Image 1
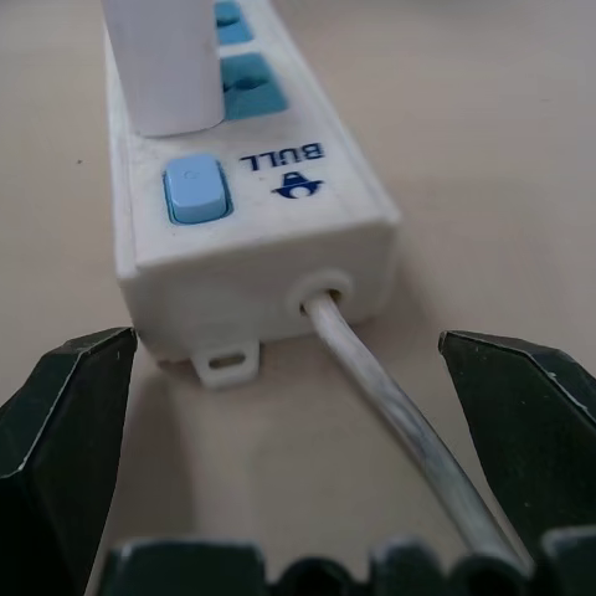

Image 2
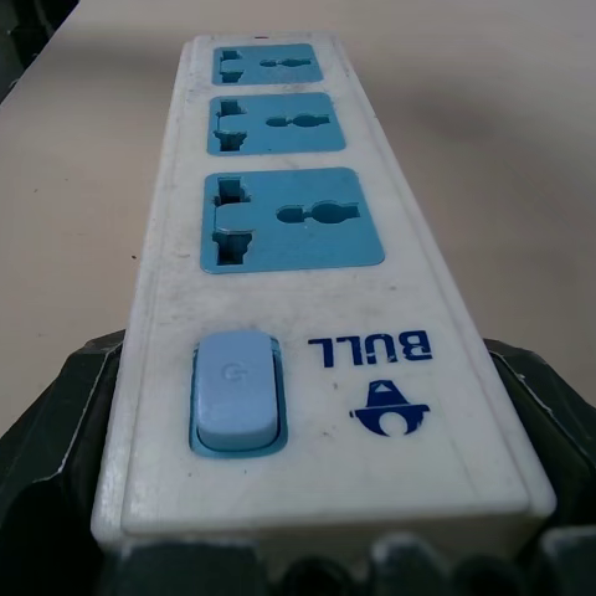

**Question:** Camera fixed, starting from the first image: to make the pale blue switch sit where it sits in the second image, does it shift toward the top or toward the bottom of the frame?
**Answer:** toward the bottom

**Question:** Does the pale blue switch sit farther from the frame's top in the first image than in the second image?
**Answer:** no

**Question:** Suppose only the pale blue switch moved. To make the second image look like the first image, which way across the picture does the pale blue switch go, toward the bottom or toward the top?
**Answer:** toward the top

